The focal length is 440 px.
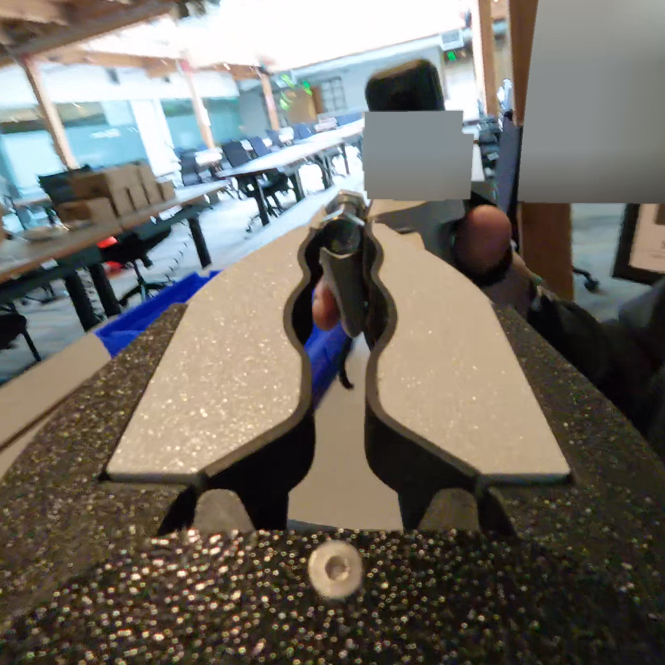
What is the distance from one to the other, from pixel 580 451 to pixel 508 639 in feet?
0.10

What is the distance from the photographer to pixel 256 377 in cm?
8.1

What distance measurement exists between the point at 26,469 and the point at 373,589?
51 mm

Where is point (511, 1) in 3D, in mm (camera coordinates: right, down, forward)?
(602, -1107, 1322)

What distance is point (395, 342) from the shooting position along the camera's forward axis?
3.46 inches

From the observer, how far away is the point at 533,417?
0.245ft

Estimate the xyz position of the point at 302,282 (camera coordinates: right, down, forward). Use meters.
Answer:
(-0.007, -0.013, 0.103)

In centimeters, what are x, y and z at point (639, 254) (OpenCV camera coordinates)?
(48.8, -12.8, 68.0)

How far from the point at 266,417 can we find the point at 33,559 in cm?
3.3

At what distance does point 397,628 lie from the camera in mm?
50

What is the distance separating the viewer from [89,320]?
2.57 m

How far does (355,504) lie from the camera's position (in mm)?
398

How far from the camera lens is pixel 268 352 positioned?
0.09 metres

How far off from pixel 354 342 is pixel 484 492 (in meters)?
0.57

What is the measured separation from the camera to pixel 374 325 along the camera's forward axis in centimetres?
10.6

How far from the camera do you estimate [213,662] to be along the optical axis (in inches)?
1.91
